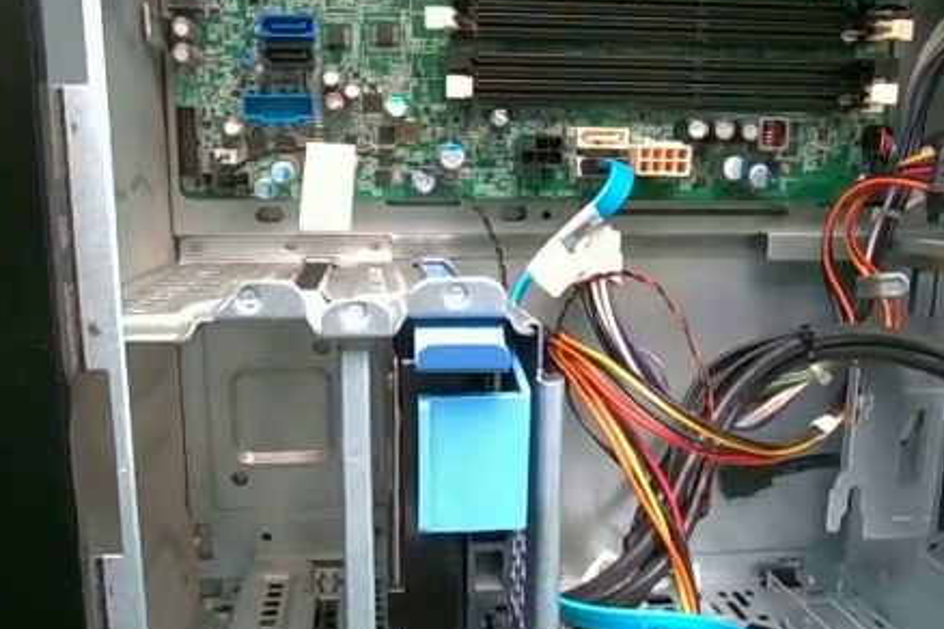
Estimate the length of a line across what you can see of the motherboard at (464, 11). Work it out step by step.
True span ≈ 23.7 cm
Opposite edges: (167, 11), (901, 11)
Span in the image = 901 - 167 = 734 px
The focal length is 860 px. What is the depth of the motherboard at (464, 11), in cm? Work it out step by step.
Depth = focal length × true span / span in the image = 860 × 23.7 / 734 = 27.8 cm
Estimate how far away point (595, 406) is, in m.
0.255
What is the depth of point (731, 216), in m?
0.312
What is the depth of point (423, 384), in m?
0.157
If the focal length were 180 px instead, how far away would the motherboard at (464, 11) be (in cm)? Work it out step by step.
Depth = focal length × true span / span in the image = 180 × 23.7 / 734 = 5.8 cm
